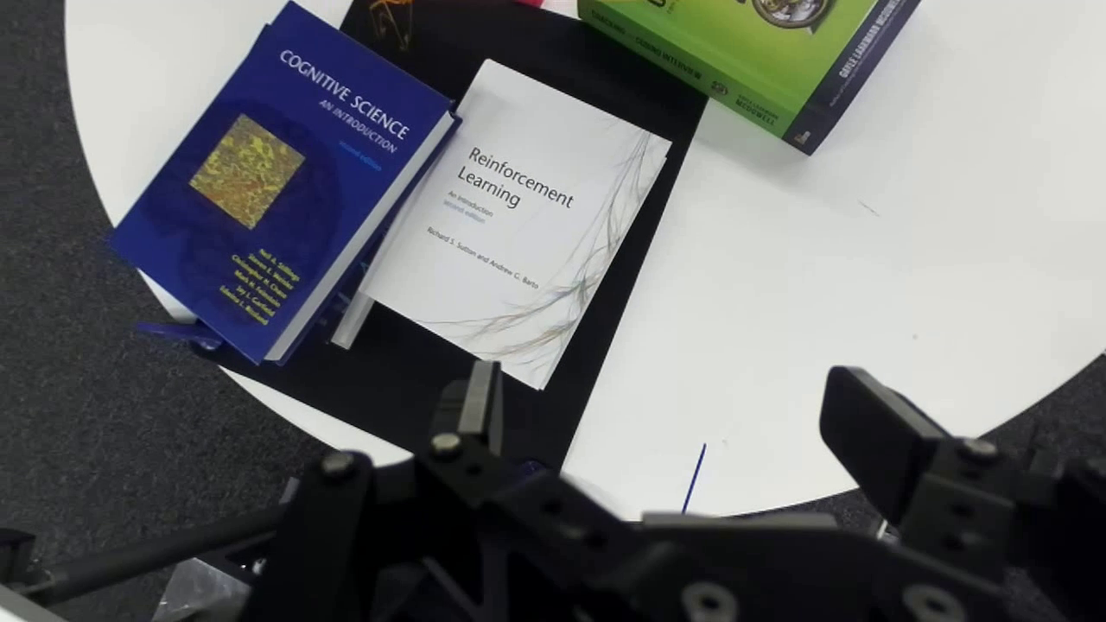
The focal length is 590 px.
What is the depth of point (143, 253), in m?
0.49
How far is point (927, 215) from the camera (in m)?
0.50
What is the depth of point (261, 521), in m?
0.94
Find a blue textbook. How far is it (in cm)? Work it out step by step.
Position in the image: (247, 230)
Opposite edges: (191, 309), (378, 56)
Size in the image = sqrt((378 - 191)**2 + (309 - 56)**2) = 315 px
Real size ~ 25.5 cm
Distance from the camera = focal length * real size / size in the image = 590 * 25.5 / 315 = 47.8 cm
